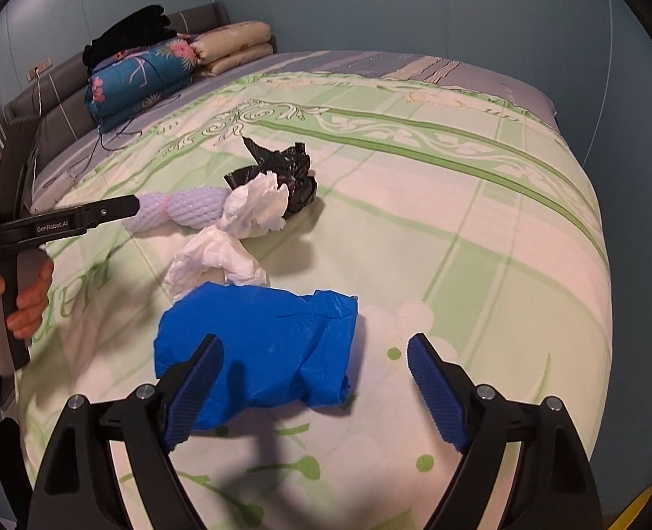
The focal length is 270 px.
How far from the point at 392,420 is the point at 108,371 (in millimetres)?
208

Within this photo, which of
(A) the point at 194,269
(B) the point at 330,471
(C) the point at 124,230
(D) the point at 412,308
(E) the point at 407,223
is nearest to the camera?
(B) the point at 330,471

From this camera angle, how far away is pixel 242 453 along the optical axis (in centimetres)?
11.7

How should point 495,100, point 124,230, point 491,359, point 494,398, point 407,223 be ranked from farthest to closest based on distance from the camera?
point 495,100, point 124,230, point 407,223, point 491,359, point 494,398

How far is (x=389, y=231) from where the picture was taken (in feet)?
0.682

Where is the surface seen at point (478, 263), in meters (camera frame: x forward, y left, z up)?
(0.168, -0.107, 0.001)

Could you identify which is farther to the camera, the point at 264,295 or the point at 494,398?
the point at 264,295

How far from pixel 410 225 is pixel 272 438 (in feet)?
0.587

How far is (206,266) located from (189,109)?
2.112 feet

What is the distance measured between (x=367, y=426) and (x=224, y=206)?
176 mm

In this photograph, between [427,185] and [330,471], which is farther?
[427,185]

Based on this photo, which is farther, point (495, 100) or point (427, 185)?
point (495, 100)

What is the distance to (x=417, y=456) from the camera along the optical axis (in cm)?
10.1

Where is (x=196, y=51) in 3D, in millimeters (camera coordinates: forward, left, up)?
(1015, 706, 1187)

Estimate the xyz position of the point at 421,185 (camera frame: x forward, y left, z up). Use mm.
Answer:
(234, -90, 74)

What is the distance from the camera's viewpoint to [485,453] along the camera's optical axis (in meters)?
0.046

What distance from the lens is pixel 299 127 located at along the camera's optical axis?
0.368 meters

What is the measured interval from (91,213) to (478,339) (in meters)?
0.271

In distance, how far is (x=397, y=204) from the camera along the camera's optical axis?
0.225 meters

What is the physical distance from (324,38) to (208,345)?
1847 millimetres

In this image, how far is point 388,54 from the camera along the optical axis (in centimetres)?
104.6

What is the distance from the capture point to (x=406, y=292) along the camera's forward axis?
0.559ft

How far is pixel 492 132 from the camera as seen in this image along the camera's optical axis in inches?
11.15
